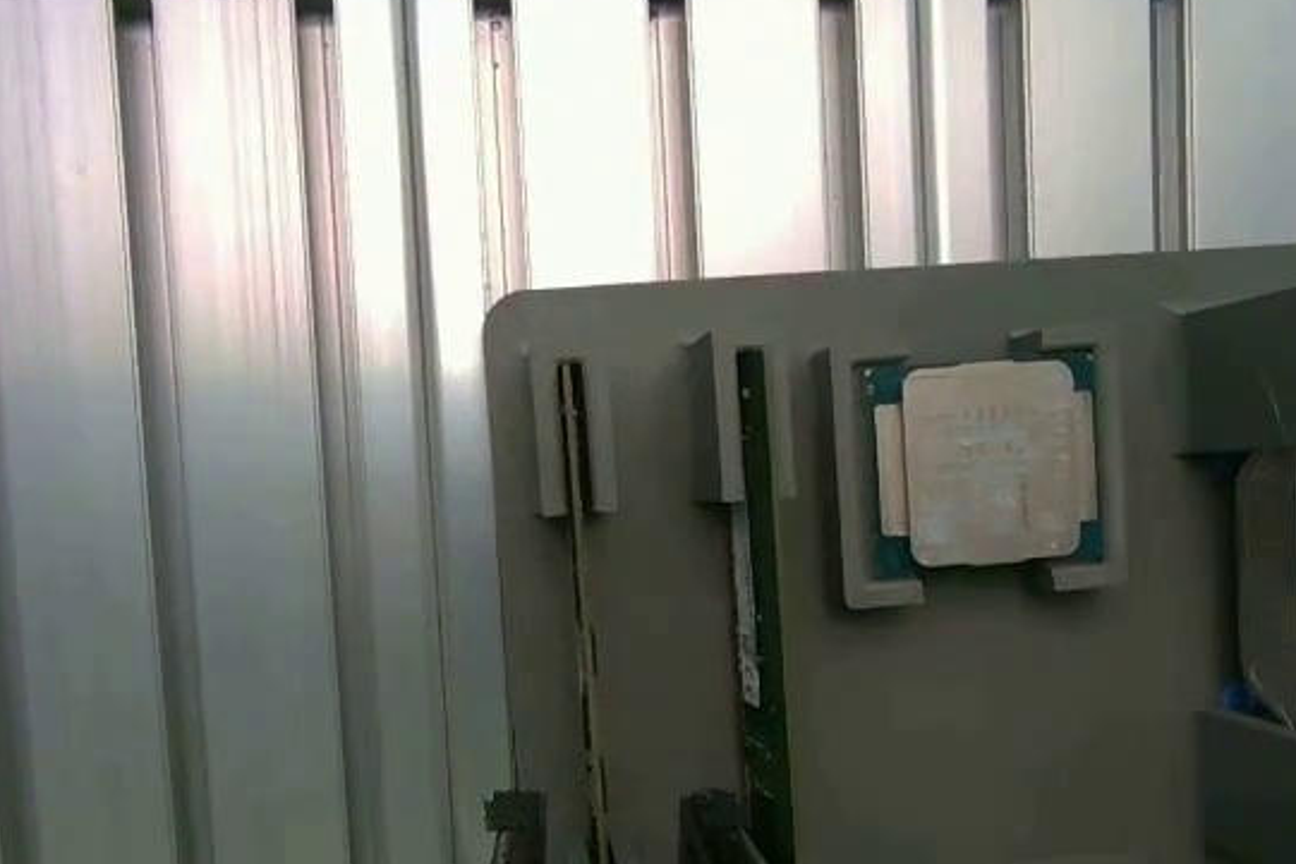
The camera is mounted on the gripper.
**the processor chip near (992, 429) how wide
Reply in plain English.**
The width of the processor chip near (992, 429) is 3.9 cm.

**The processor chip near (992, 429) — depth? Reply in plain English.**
From the viewpoint of this photo, the processor chip near (992, 429) is 20.2 cm away.

